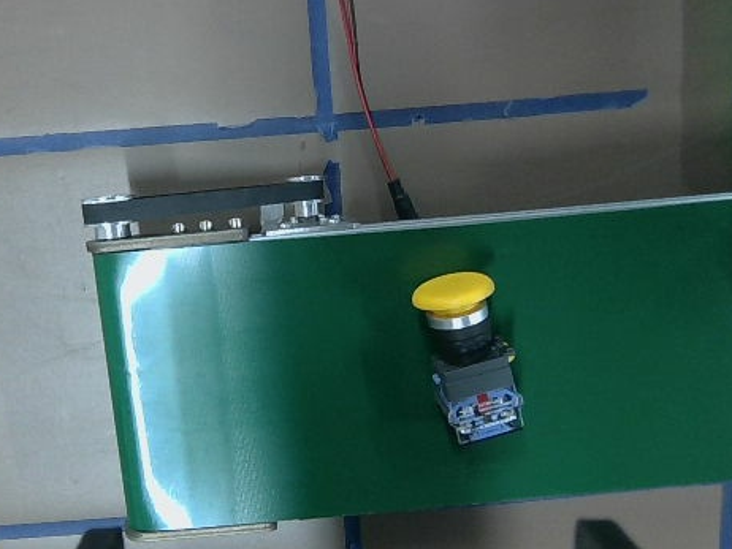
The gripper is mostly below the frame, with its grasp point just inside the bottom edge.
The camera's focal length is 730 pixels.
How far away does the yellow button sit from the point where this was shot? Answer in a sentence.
It's 350 millimeters away.
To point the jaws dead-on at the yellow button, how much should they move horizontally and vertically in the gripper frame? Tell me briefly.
Roughly 63 millimeters right and 26 millimeters up.
